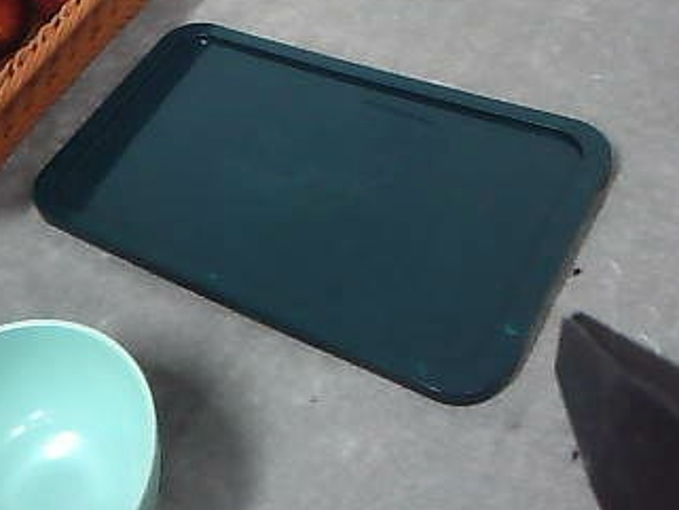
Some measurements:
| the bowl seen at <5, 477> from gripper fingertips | 31.1 cm |
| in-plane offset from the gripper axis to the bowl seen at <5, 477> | 8.4 cm to the left, then 21.1 cm down |
